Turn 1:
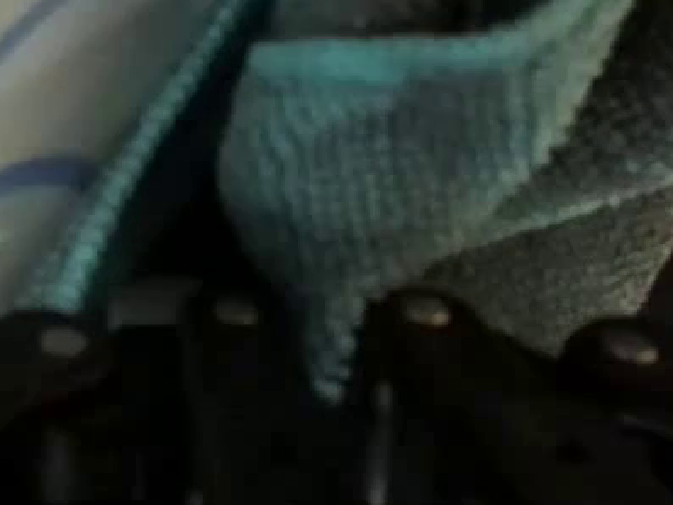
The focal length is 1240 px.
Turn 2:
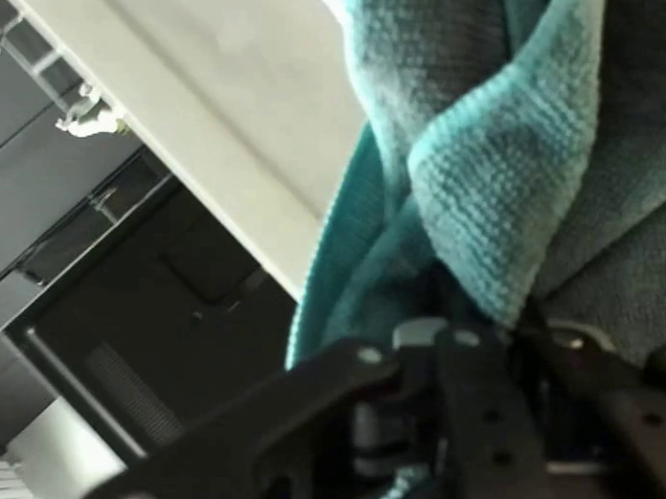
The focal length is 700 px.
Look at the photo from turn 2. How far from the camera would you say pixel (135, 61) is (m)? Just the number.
0.46
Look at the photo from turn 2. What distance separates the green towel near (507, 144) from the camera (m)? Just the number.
0.13
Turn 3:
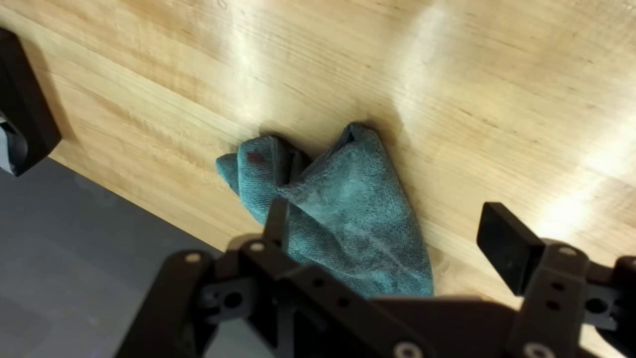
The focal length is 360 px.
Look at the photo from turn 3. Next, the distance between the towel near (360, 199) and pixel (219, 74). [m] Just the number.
0.15
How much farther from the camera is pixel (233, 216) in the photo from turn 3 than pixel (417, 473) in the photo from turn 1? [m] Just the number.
0.29
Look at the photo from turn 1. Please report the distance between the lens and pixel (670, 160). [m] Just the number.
0.16
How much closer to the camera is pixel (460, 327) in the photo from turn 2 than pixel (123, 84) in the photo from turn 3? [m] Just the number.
0.20
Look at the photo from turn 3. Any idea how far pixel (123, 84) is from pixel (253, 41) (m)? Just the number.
0.16
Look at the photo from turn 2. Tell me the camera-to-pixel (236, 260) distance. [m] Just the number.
1.10
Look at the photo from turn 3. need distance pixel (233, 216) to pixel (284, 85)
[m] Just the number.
0.20
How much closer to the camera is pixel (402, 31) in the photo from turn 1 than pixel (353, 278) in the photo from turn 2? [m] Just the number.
0.02
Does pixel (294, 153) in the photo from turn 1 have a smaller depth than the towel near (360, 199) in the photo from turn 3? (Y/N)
Y
